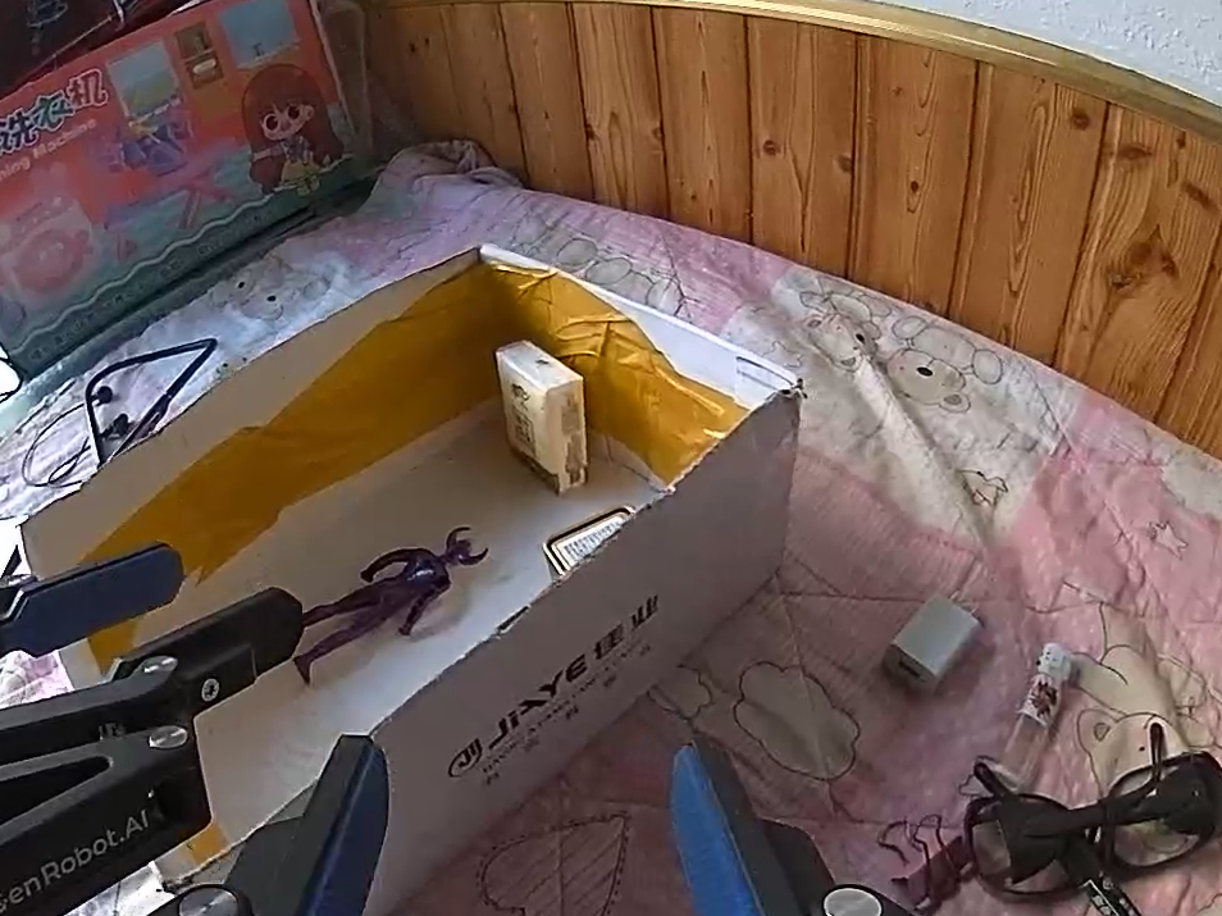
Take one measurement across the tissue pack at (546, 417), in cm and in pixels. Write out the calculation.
Actual size ≈ 8.3 cm
Edges: (535, 345), (558, 490)
Size in the image = √((558 − 535)² + (490 − 345)²) = 147 px
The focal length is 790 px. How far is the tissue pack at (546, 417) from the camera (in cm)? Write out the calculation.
Distance = focal length × actual size / size in the image = 790 × 8.3 / 147 = 44.6 cm
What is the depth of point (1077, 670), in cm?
32.0
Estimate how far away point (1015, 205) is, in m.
0.422
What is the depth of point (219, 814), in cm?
34.9
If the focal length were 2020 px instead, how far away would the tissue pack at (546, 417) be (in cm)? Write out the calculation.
Distance = focal length × actual size / size in the image = 2020 × 8.3 / 147 = 114.1 cm
